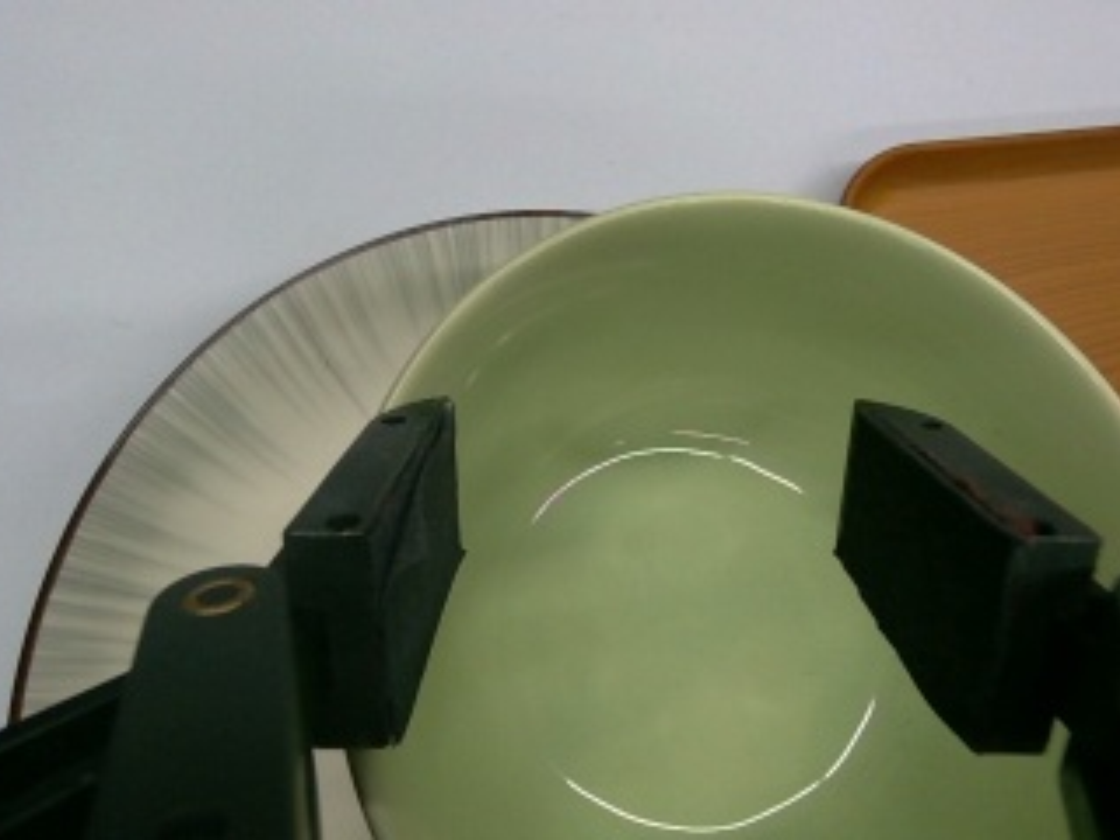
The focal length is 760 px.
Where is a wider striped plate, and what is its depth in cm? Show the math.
Position in the image: (211, 411)
Endpoints: (14, 695), (444, 220)
Apparent span = √((444 − 14)² + (695 − 220)²) = 641 px
Physical span ≈ 11.0 cm
Depth = focal length × physical span / apparent span = 760 × 11.0 / 641 = 13.0 cm
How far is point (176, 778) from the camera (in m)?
0.049
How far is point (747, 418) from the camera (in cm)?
14.9
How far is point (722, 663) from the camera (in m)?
0.149
